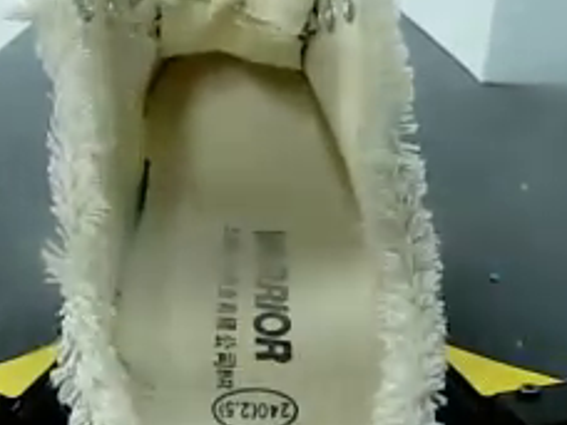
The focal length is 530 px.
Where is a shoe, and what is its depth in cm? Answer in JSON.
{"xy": [242, 262], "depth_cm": 13.7}
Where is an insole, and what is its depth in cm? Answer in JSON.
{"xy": [247, 331], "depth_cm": 11.7}
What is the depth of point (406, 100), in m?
0.10
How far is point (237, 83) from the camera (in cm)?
18.6
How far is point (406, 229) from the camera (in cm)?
9.5
